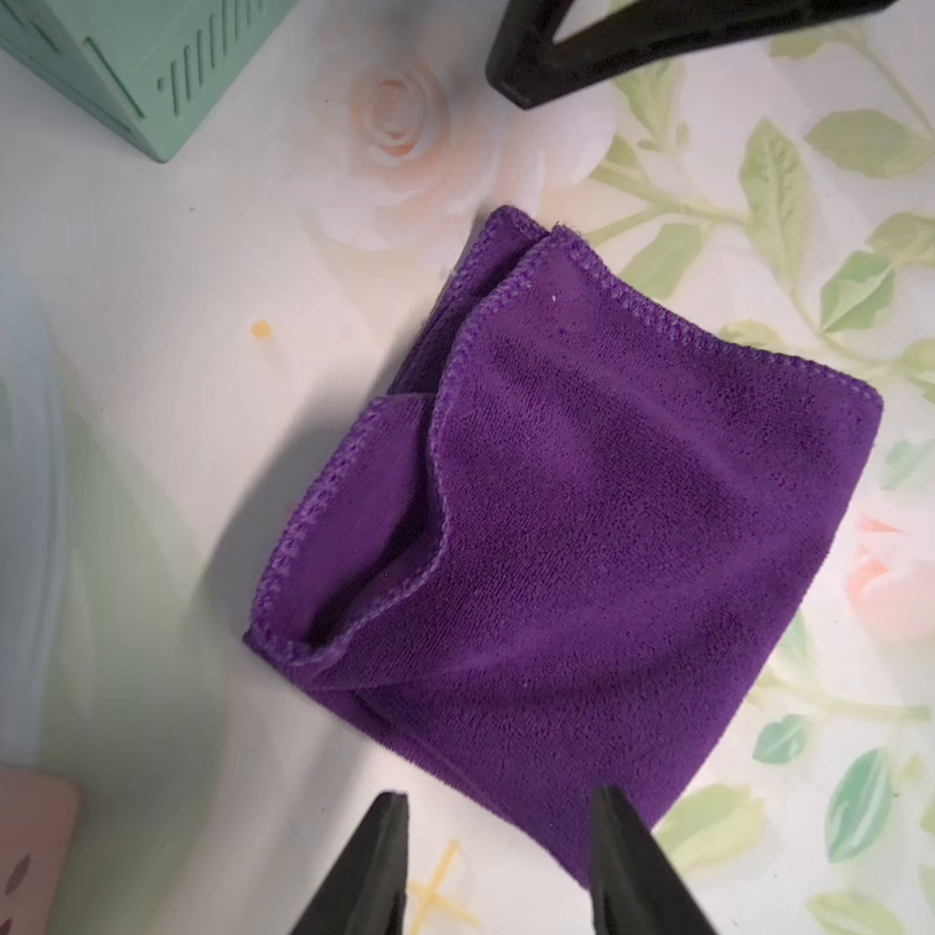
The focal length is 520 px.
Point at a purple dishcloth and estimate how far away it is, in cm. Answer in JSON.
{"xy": [548, 556], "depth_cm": 16.0}
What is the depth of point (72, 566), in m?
0.158
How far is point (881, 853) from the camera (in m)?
0.171
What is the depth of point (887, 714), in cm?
17.5
